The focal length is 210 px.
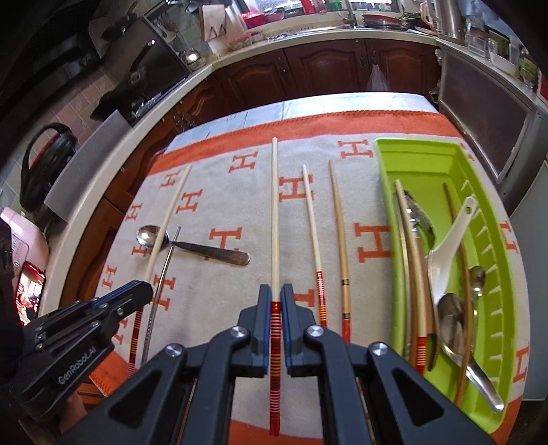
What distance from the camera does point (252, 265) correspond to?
21.9cm

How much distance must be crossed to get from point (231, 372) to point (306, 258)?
0.494 feet

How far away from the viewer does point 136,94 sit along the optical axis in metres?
0.554

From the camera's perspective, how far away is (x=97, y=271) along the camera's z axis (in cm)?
37.4

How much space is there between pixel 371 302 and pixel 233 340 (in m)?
0.136

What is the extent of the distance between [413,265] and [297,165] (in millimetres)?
198

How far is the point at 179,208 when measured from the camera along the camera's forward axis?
1.028ft

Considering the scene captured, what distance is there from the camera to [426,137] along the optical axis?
0.234m

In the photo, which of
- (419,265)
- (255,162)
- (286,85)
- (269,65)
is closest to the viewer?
(419,265)

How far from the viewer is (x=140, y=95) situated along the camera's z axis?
0.580m

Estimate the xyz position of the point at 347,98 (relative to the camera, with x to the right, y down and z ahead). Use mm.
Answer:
(153, -288, 351)

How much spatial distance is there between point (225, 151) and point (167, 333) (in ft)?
1.029

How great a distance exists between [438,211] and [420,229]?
0.040m

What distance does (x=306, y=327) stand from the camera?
0.083 meters

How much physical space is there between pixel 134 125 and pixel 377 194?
703mm

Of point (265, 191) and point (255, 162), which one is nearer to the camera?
point (265, 191)

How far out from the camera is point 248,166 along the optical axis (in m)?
0.309

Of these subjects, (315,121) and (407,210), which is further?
(315,121)

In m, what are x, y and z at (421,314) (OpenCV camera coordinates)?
(0.111, 0.059, 0.123)

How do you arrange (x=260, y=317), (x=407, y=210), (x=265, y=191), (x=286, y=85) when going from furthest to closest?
1. (x=286, y=85)
2. (x=265, y=191)
3. (x=407, y=210)
4. (x=260, y=317)

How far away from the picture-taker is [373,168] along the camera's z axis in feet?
0.769

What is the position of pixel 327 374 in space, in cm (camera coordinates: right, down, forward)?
(1.7, 4.5, 5.5)

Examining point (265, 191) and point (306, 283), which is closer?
point (306, 283)
